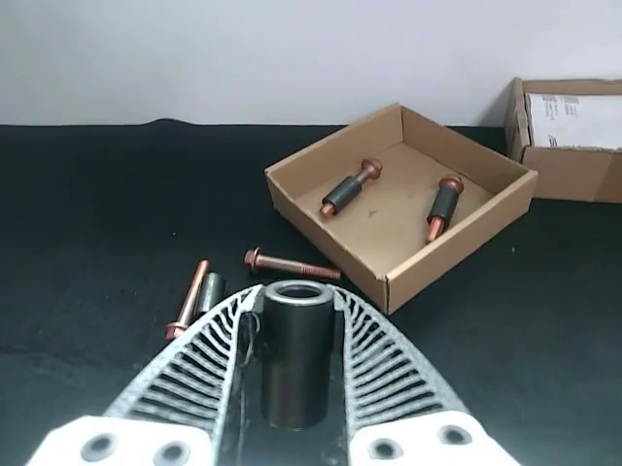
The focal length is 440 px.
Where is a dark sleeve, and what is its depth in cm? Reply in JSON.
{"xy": [296, 359], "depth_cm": 11.8}
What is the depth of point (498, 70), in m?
0.403
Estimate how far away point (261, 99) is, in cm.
47.5
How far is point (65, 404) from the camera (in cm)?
28.8
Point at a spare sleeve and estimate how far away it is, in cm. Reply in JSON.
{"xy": [209, 292], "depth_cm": 31.4}
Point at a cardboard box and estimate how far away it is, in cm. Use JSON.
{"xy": [466, 240], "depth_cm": 30.9}
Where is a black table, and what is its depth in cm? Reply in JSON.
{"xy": [87, 215], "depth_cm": 42.7}
